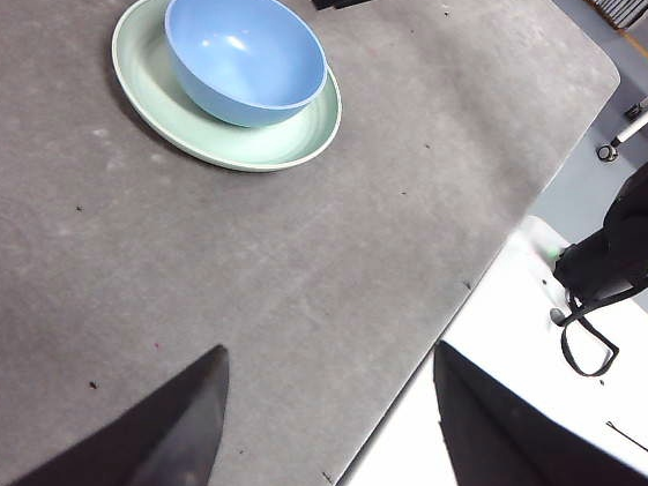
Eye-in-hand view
(1) depth of the bowl at (x=246, y=53)
Use cm. Round it. Digits only.
Solution: 49
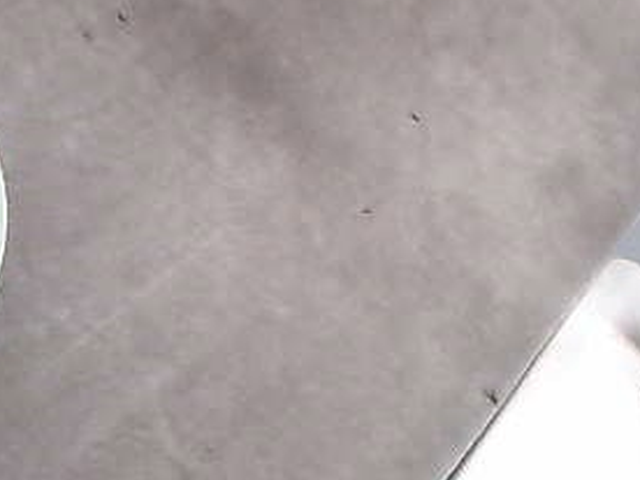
(2) depth of point (x=332, y=342)
Use cm. Round it. Digits only.
Solution: 46
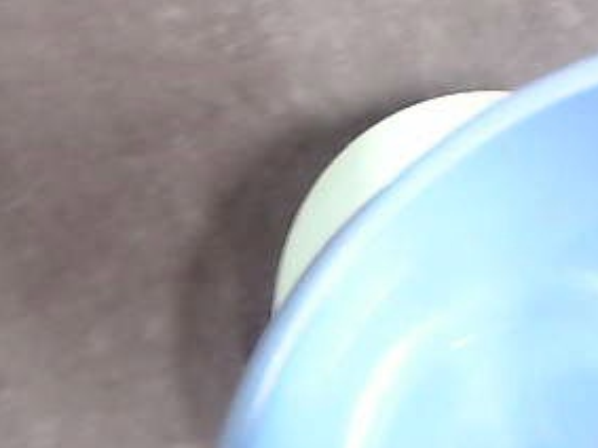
(3) depth of point (x=457, y=440)
Use cm. Round it. Digits only.
Solution: 17
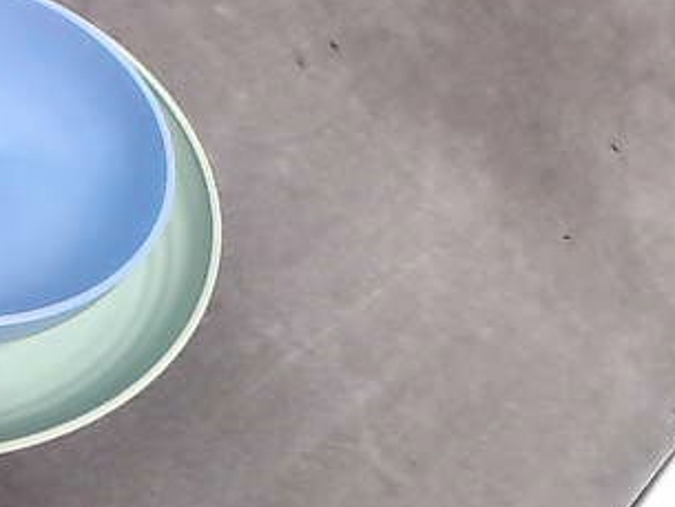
(4) depth of the plate at (x=43, y=381)
Use cm. Round it. Digits only.
Solution: 35
